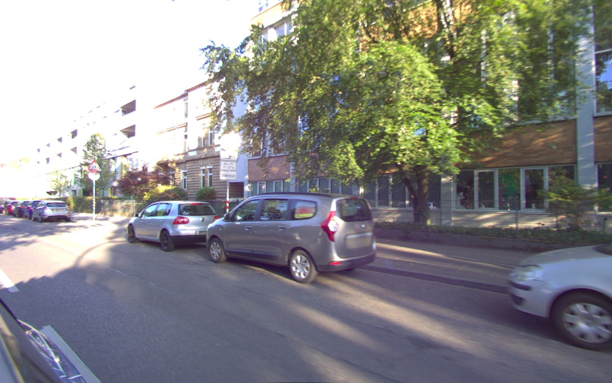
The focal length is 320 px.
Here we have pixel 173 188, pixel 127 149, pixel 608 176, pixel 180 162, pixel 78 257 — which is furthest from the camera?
pixel 127 149

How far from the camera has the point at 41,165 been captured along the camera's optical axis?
69.3m

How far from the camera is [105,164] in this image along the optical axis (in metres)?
43.2

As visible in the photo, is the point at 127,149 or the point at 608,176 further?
the point at 127,149

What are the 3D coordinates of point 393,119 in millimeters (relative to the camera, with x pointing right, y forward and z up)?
(2209, 7606, 1636)

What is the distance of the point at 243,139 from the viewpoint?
12194 millimetres

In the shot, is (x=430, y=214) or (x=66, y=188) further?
(x=66, y=188)

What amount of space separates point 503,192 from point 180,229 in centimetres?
1215

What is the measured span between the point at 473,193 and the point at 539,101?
29.9ft

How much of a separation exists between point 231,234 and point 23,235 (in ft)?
39.4

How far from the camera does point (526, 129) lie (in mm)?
10230

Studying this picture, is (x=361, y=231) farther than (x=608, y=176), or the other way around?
(x=608, y=176)

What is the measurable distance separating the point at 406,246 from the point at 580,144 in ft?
24.2

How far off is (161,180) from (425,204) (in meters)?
23.4

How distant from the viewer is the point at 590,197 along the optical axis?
882cm

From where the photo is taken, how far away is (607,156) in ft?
35.1

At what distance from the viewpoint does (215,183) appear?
27844mm

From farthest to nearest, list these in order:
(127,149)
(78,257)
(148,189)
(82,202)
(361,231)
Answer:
(127,149) → (82,202) → (148,189) → (78,257) → (361,231)

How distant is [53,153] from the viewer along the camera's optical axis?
62582 mm

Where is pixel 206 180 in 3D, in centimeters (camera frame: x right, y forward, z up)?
(-862, 2897, 89)

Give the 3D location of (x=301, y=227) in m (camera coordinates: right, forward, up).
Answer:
(0.01, 5.81, -0.66)

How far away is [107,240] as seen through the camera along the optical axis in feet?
38.1

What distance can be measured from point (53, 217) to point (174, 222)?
17.9m
